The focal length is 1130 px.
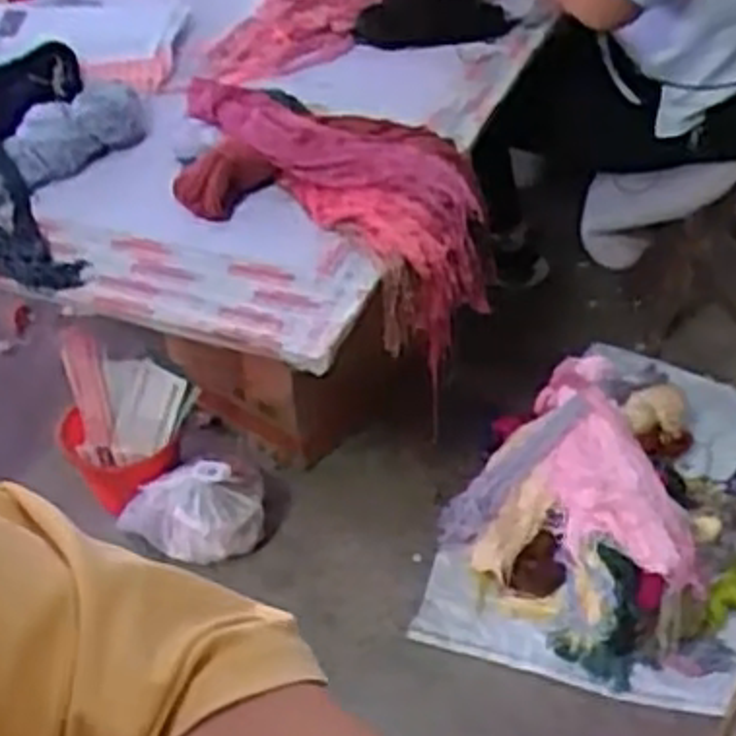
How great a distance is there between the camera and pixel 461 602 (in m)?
1.616

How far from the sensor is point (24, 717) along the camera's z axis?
261 millimetres

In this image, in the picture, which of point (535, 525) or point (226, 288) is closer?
point (226, 288)

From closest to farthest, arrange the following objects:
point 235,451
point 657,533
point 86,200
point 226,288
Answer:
point 226,288 < point 86,200 < point 657,533 < point 235,451

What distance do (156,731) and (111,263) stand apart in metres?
1.055

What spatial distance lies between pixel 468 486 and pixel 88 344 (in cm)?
65.4

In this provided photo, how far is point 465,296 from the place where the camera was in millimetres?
1297

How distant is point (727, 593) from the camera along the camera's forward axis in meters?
1.550

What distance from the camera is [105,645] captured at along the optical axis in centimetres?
29.1

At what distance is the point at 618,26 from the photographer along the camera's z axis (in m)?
1.444

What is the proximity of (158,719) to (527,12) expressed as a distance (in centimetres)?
141.6

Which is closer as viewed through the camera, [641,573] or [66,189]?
[66,189]

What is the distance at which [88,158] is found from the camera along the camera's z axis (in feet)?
4.608

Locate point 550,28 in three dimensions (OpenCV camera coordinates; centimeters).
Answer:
(24.3, -45.2, 154.3)

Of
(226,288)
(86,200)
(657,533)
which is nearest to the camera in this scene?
(226,288)

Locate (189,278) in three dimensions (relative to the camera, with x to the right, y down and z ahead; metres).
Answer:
(-0.198, -0.098, 1.254)

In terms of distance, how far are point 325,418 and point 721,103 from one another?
78.3 centimetres

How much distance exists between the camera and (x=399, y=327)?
129.5 centimetres

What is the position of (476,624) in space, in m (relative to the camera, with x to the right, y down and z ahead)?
(0.154, 0.363, 1.583)

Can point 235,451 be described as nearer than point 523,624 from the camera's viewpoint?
No

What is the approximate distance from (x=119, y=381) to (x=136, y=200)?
1.559 feet

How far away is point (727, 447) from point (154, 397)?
894 millimetres

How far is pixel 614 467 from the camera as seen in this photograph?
159.0 centimetres
